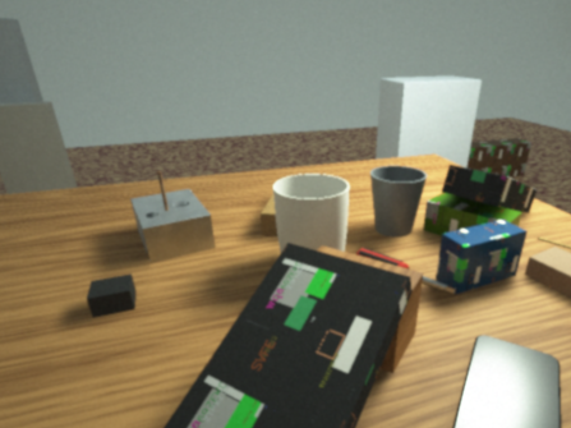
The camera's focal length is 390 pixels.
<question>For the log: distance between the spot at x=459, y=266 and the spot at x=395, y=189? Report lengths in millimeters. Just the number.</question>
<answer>156</answer>
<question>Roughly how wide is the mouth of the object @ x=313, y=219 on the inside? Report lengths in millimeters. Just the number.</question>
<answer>91</answer>
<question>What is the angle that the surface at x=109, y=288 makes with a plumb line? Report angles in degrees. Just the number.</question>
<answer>88</answer>
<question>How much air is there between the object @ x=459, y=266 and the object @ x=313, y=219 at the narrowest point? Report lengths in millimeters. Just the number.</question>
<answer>117</answer>
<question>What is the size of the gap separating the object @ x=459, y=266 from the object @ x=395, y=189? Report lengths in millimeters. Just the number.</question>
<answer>107</answer>
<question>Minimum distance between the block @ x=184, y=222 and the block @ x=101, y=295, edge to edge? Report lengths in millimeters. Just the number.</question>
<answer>67</answer>
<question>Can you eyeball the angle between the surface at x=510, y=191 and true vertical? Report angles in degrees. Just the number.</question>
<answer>1</answer>
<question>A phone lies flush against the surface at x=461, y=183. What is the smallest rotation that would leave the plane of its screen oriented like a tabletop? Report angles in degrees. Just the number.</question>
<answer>69</answer>
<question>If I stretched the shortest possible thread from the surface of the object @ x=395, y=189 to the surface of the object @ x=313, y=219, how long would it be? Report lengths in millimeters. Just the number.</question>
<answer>74</answer>
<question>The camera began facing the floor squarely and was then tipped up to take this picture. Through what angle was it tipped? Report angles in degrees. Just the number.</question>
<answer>67</answer>
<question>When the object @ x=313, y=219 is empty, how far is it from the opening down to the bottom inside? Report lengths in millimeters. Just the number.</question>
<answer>106</answer>
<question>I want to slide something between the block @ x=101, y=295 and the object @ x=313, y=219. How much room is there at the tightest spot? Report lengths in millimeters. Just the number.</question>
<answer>179</answer>
